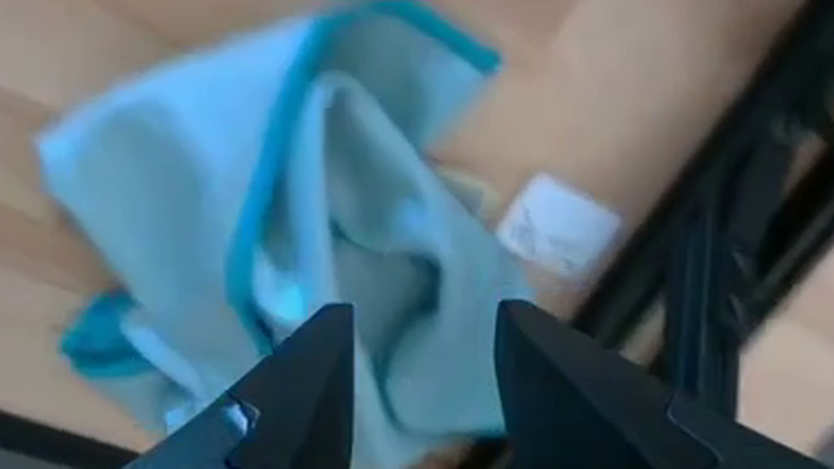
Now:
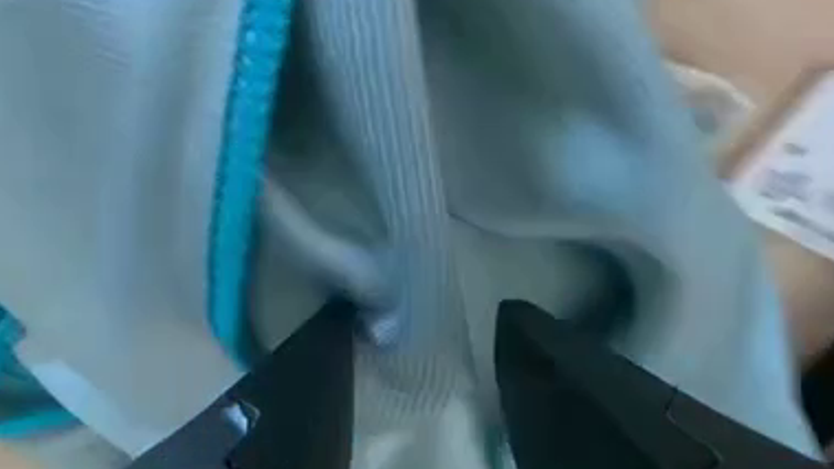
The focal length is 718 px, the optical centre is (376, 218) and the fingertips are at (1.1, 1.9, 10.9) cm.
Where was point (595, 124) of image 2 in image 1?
[411, 203]
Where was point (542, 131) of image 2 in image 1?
[387, 201]
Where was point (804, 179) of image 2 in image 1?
[531, 229]
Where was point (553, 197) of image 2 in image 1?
[392, 230]
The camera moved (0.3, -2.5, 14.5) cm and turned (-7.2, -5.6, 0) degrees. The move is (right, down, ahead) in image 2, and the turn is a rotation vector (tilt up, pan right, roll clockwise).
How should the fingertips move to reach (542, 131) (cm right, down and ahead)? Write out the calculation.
In image 1: (387, 201)
Lens distortion: small
Without the rotation = (387, 201) rotated by (7.2, 5.6, 0) degrees = (458, 110)
Shift in x = 458 − 542 = -84 px
Pixels from centre = 458 − 376 = 82 px
Depth = (focal length × move right − pixels from centre × move ahead) ÷ shift = (718 × 0.3 − 82 × 14.5) ÷ (-84) = (215.4 − 1189) ÷ (-84) = -973.6 ÷ (-84) = 11.6 cm
Right of the camera = (x − centre x) × depth ÷ focal length = (542 − 376) × 11.6 ÷ 718 = 2.7 cm
Down from the camera = (y − centre y) × depth ÷ focal length = (131 − 218) × 11.6 ÷ 718 = -1.4 cm
From the fingertips = (right, down, depth) − fingertips = (2.7, -1.4, 11.6) − (1.1, 1.9, 10.9) = (1.6, -3.3, 0.7) cm
Would the fingertips close on that exact spot? no
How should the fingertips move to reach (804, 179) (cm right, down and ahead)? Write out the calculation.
In image 1: (531, 229)
Lens distortion: small
Without the rotation = (531, 229) rotated by (7.2, 5.6, 0) degrees = (608, 137)
Shift in x = 608 − 804 = -196 px
Pixels from centre = 608 − 376 = 232 px
Depth = (focal length × move right − pixels from centre × move ahead) ÷ shift = (718 × 0.3 − 232 × 14.5) ÷ (-196) = (215.4 − 3364) ÷ (-196) = -3148.6 ÷ (-196) = 16.1 cm
Right of the camera = (x − centre x) × depth ÷ focal length = (804 − 376) × 16.1 ÷ 718 = 9.6 cm
Down from the camera = (y − centre y) × depth ÷ focal length = (179 − 218) × 16.1 ÷ 718 = -0.9 cm
From the fingertips = (right, down, depth) − fingertips = (9.6, -0.9, 16.1) − (1.1, 1.9, 10.9) = (8.5, -2.8, 5.2) cm
Would the fingertips close on that exact spot? no
